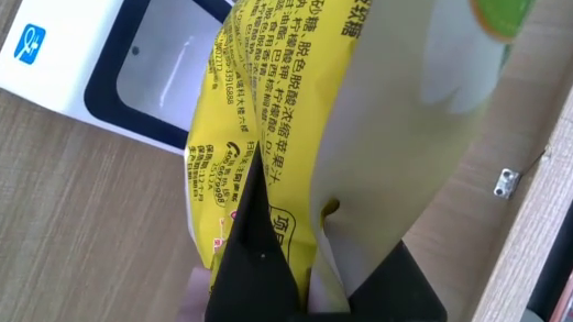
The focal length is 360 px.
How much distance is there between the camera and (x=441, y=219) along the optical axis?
0.435m

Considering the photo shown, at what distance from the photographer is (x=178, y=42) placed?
18.5cm

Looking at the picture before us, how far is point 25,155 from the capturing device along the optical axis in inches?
7.72

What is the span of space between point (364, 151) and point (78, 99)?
0.462ft

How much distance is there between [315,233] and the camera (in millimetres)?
67

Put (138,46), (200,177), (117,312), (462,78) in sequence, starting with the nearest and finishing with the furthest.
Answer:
(462,78) < (200,177) < (138,46) < (117,312)

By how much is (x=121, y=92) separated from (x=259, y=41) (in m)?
0.118

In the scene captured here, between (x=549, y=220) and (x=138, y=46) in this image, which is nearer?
(x=138, y=46)

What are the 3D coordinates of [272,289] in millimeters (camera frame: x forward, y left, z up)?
(70, 3, -25)

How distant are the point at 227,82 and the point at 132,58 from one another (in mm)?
82

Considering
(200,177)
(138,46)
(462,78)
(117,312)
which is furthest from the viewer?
(117,312)

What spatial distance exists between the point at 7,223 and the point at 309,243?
214 millimetres

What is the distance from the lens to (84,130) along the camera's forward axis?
219mm

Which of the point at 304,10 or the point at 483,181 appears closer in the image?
the point at 304,10

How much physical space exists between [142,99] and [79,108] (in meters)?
0.031

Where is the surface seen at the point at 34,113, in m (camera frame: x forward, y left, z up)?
(0.192, 0.141, 0.027)

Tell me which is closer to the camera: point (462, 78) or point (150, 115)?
point (462, 78)

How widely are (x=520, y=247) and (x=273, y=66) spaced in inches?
10.92

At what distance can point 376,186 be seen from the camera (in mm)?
63

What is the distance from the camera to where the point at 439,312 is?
0.228 feet

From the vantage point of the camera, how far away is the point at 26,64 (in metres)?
0.156

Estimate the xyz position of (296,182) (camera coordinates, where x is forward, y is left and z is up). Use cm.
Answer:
(6.7, -0.2, -0.4)

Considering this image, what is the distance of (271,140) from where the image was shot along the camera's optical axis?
0.070 meters
